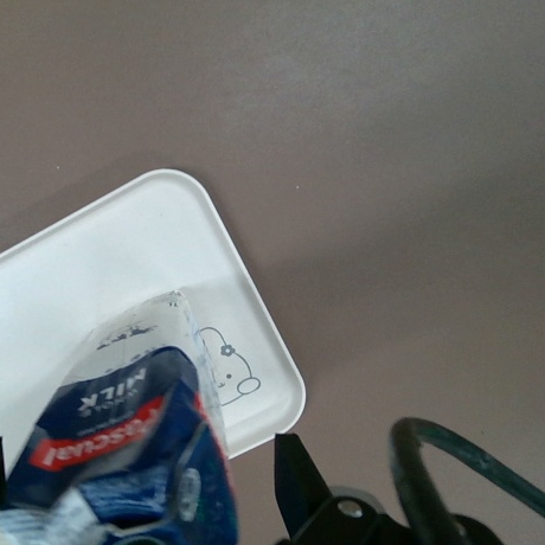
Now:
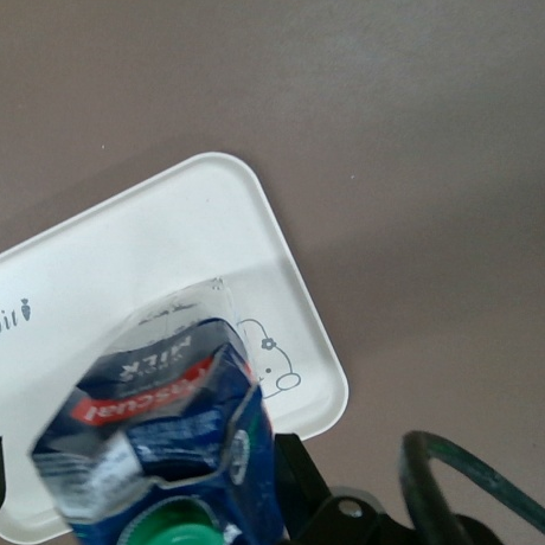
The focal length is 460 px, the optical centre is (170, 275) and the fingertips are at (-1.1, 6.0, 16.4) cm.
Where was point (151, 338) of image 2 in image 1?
[109, 366]
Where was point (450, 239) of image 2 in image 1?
[394, 243]
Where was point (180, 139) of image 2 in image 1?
[132, 157]
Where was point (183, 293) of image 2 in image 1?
[141, 310]
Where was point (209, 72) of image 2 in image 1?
[156, 93]
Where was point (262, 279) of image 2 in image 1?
[218, 288]
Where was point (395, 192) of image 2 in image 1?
[338, 200]
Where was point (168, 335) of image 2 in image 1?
[125, 364]
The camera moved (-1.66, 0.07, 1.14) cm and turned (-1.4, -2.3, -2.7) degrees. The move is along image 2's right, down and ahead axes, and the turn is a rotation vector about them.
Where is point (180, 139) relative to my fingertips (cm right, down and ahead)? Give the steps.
In image 1: (132, 157)
Lens distortion: small
Corrected for the turn = (132, 157) rotated by (1.4, 2.3, 2.7) degrees = (156, 144)
Parallax in x = 156 - 180 = -24 px
Pixels from centre = 156 - 170 = -14 px
Depth = (focal length * move right - pixels from centre * move ahead) / parallax = (460 * (-1.66) - (-14) * 1.14) / (-24) = (-763.6 - (-15.96)) / (-24) = -747.64 / (-24) = 31.2 cm
Right of the camera = (x - centre x) * depth / focal length = (180 - 170) * 31.2 / 460 = 0.7 cm
Down from the camera = (y - centre y) * depth / focal length = (139 - 275) * 31.2 / 460 = -9.2 cm
Offset = (right, down, depth) - fingertips = (0.7, -9.2, 31.2) - (-1.1, 6.0, 16.4) = (1.8, -15.2, 14.8) cm
Between the fingers? no
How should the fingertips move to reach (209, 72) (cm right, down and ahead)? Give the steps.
In image 1: (156, 93)
Lens distortion: small
Corrected for the turn = (156, 93) rotated by (1.4, 2.3, 2.7) degrees = (183, 80)
Parallax in x = 183 - 209 = -26 px
Pixels from centre = 183 - 170 = 13 px
Depth = (focal length * move right - pixels from centre * move ahead) / parallax = (460 * (-1.66) - 13 * 1.14) / (-26) = (-763.6 - 14.82) / (-26) = -778.42 / (-26) = 29.9 cm
Right of the camera = (x - centre x) * depth / focal length = (209 - 170) * 29.9 / 460 = 2.5 cm
Down from the camera = (y - centre y) * depth / focal length = (72 - 275) * 29.9 / 460 = -13.2 cm
Offset = (right, down, depth) - fingertips = (2.5, -13.2, 29.9) - (-1.1, 6.0, 16.4) = (3.6, -19.2, 13.5) cm
Between the fingers? no
